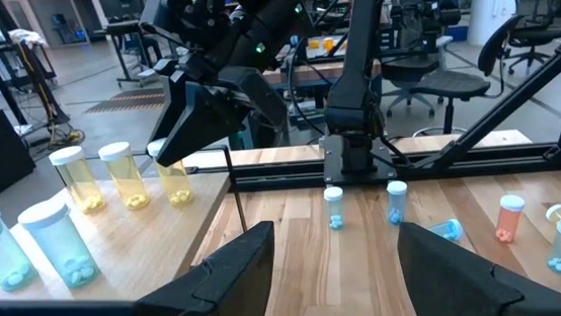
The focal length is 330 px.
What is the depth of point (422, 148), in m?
0.672
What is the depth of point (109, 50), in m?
5.115
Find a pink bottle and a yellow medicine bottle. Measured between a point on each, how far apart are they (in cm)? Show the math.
Pink bottle: pixel (511, 203), depth ≈ 40.1 cm
Yellow medicine bottle: pixel (172, 173), depth ≈ 30.7 cm
Difference in the image plane ≈ 37.8 cm
Depth difference = 40.1 - 30.7 = 9.4 cm
Total distance = √(difference in the image plane² + depth difference²) = √(37.8² + 9.4²) = 39.0 cm
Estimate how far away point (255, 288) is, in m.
0.080
